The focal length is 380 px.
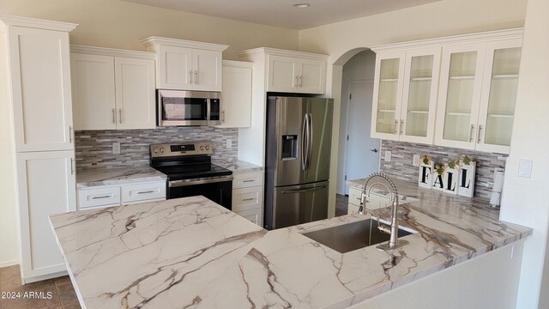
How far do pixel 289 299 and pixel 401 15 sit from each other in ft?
11.1

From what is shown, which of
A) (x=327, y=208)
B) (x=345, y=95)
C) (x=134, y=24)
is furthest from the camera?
(x=345, y=95)

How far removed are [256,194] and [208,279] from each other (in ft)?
9.32

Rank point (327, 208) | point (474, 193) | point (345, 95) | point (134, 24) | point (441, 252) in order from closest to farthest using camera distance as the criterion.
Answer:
1. point (441, 252)
2. point (474, 193)
3. point (134, 24)
4. point (327, 208)
5. point (345, 95)

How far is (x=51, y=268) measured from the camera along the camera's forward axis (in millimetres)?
3340

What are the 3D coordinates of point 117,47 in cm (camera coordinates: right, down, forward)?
(-161, -109, 391)

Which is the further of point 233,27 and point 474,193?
point 233,27

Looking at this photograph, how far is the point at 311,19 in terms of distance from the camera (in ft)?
14.7

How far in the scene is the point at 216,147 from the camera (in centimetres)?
468

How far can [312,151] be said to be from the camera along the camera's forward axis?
4.46 metres

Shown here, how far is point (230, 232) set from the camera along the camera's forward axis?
2.09 metres

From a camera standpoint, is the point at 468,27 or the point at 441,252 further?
the point at 468,27

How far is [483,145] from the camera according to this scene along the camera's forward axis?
3.00m

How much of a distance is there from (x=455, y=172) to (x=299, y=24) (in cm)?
263

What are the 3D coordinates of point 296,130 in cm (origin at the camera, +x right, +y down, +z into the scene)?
(25, -28, 432)

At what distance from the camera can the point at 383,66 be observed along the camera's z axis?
3.71 m

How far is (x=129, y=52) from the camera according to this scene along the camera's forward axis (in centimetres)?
365

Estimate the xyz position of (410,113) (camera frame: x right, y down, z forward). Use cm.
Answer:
(126, -38, 353)

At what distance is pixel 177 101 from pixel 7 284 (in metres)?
2.23

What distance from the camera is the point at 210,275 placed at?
5.13ft

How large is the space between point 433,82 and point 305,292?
2502mm

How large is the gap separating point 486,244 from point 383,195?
1395 mm

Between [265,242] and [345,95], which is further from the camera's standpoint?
[345,95]
